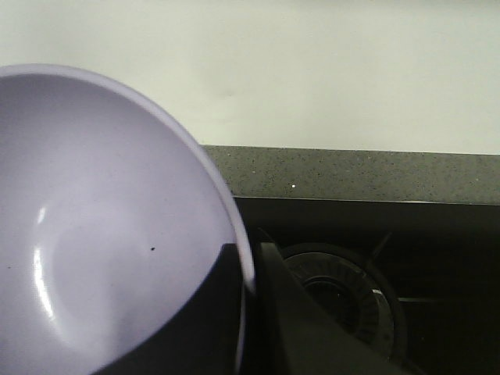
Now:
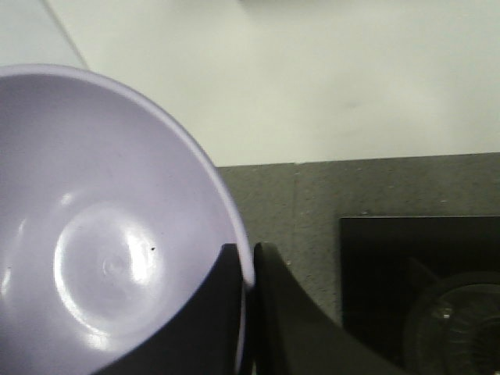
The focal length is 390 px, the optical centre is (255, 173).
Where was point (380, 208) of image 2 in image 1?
[243, 190]
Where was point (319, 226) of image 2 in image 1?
hidden
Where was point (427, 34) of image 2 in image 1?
[290, 39]
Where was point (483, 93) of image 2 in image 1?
[330, 98]
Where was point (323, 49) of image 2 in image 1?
[202, 35]
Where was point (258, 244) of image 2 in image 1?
on the gripper
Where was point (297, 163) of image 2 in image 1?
hidden
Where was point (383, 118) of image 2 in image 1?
[251, 109]
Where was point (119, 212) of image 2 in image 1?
moved
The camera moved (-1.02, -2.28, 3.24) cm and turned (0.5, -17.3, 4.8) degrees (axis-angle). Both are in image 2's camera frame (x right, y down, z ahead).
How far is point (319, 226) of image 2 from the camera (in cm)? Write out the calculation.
In image 1: hidden, so can't triangulate
Estimated depth ≈ 51.2 cm
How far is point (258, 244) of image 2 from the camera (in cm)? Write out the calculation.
In image 1: it moves with the camera, so can't triangulate
Estimated depth ≈ 11.6 cm
